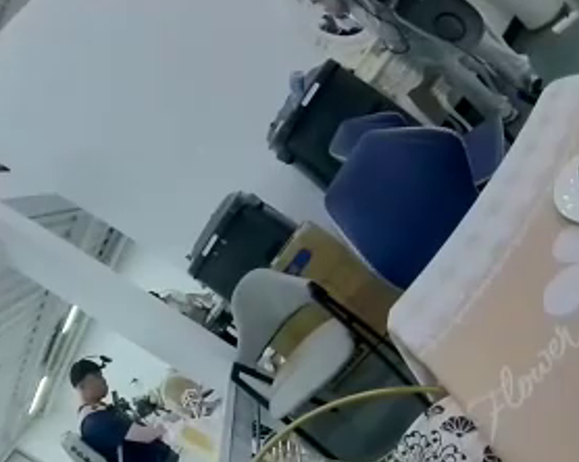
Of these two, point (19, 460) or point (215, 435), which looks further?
point (19, 460)

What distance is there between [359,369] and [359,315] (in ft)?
0.96

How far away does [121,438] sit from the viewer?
1.32 m

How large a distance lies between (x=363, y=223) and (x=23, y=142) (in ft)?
9.29

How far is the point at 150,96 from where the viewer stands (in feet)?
7.55

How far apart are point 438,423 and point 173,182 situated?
2.31 metres

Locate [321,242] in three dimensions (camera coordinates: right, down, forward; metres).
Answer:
(0.153, 0.052, 1.598)

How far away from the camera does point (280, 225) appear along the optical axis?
1.81m

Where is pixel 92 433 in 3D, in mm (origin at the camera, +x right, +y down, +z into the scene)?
(-1067, 1108, 1270)

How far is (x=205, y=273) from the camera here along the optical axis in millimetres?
1757

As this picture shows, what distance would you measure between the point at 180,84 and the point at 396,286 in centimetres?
215.3

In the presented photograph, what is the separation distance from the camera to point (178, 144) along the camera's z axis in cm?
236.5

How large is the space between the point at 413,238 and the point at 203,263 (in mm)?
1189

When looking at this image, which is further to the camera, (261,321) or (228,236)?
(228,236)

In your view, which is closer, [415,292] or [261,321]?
[415,292]

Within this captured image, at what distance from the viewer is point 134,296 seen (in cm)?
163.2

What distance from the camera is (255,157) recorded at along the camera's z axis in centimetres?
240.9

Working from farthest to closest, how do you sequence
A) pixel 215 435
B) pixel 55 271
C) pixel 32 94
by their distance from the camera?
1. pixel 32 94
2. pixel 55 271
3. pixel 215 435

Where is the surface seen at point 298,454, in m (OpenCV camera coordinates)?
(0.132, 1.173, 1.470)

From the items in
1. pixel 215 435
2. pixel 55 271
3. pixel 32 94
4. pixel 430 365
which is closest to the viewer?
pixel 430 365

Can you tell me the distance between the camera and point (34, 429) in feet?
9.32

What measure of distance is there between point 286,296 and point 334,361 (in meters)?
0.40

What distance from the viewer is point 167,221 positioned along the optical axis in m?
2.44
